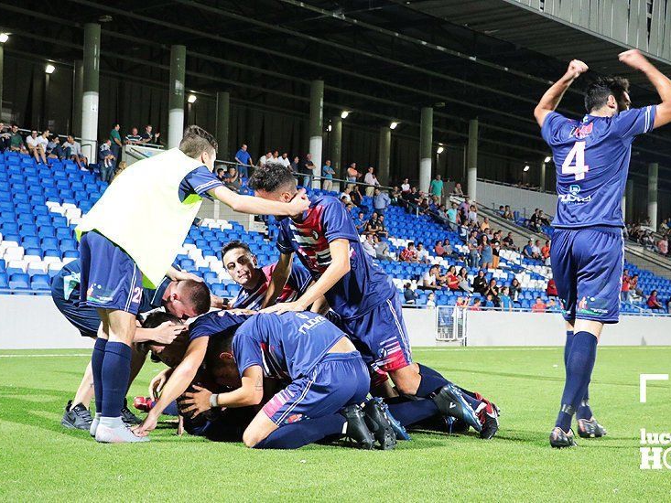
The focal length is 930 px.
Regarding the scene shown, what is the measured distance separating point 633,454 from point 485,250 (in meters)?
23.5

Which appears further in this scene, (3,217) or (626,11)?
(626,11)

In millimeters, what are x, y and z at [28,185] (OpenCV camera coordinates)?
(-6534, -1414, 19984)

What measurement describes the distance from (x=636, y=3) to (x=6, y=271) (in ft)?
66.3

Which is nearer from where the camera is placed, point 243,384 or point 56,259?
point 243,384

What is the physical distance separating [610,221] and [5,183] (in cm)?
1644

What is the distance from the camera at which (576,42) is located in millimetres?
27264

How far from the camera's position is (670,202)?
5913 centimetres

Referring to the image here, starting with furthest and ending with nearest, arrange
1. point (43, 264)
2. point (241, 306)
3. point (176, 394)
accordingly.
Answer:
point (43, 264)
point (241, 306)
point (176, 394)

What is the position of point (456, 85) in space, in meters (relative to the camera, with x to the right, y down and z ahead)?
(4.66, -6.41, 35.90)

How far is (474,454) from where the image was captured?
4879mm

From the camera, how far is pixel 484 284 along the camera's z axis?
79.6 feet

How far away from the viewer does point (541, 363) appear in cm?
1507

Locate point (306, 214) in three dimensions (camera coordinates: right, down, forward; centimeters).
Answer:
(-18, -22, 562)

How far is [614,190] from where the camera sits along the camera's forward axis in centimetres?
550

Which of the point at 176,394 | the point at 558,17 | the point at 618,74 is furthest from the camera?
the point at 618,74

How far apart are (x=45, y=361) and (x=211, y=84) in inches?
1025

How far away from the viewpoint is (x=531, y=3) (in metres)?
24.3

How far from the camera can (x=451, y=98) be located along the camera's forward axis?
3684 centimetres

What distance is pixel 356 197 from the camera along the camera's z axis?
28.6m

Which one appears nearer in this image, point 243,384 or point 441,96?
point 243,384

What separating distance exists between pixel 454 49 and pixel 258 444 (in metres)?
26.8

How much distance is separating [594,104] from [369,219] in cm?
2097
